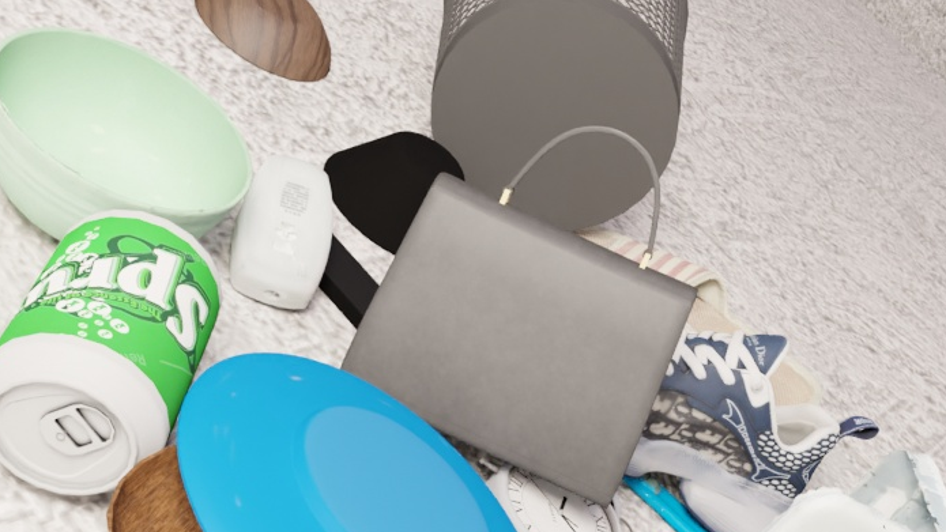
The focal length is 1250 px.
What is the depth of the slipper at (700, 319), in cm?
96.6
